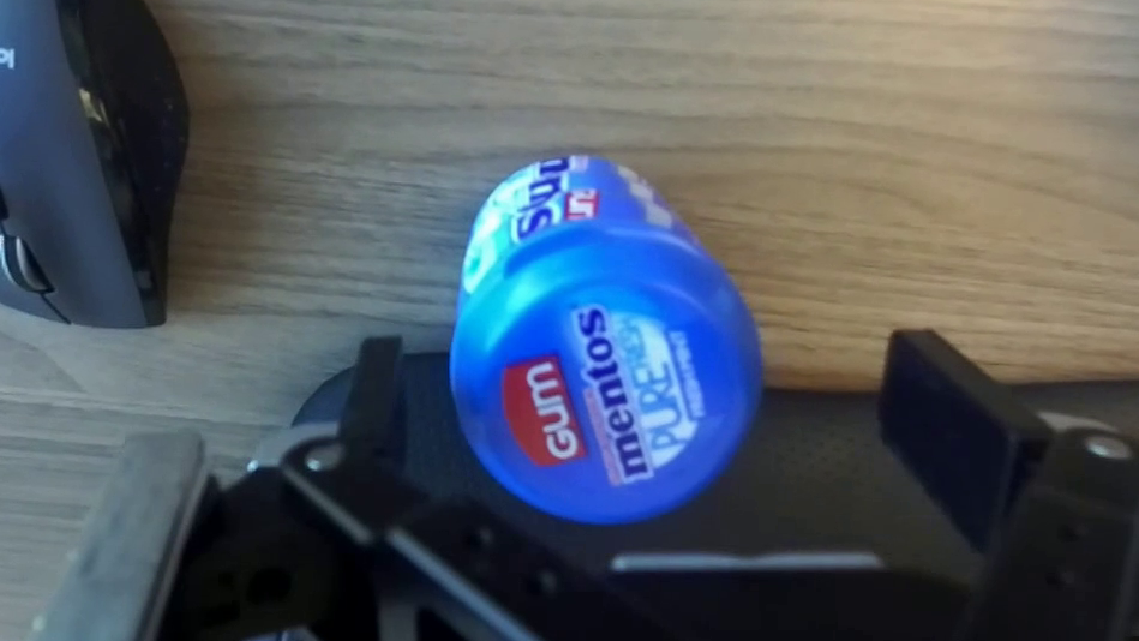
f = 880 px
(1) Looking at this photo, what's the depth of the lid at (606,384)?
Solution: around 14.5 centimeters
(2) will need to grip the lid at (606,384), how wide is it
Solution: around 5.2 centimeters
